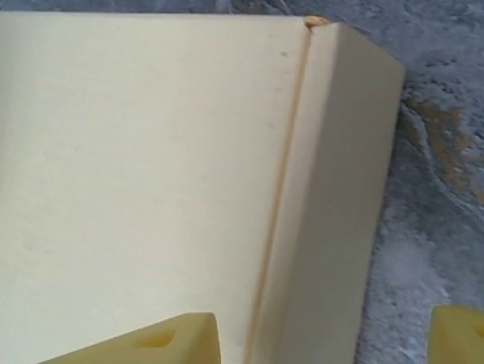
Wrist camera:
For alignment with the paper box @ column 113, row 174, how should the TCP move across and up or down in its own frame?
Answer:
left by 5 cm and up by 1 cm
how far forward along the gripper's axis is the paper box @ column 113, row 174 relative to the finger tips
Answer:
roughly 4 cm
